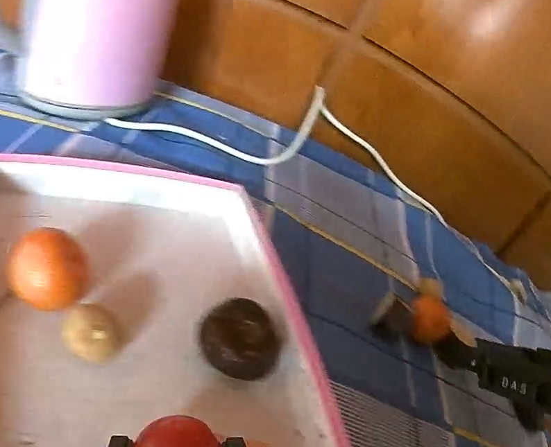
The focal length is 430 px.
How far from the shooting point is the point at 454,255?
496mm

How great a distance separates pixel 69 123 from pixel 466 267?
1.503 ft

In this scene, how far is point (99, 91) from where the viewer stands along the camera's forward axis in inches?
13.97

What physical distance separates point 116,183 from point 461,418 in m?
0.311

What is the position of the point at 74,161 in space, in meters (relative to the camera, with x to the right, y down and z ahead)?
(-0.125, -0.045, 0.254)

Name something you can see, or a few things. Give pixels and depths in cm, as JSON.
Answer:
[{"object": "pink-rimmed tray", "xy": [166, 252], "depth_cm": 26.1}]

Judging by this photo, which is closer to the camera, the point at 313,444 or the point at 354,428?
the point at 313,444

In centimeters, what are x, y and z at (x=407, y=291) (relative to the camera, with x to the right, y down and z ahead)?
(12.8, 5.8, 39.3)

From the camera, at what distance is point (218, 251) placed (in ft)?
0.936

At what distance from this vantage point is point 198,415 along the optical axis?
18.2cm

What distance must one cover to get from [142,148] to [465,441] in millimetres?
355

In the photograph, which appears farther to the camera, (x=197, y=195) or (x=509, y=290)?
(x=509, y=290)

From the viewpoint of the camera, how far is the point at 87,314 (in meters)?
0.171

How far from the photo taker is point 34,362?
0.533 ft

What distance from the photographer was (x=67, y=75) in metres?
0.335

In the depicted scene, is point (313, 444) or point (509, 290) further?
point (509, 290)

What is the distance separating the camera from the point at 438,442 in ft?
0.843

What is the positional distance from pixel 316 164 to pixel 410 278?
0.574 ft
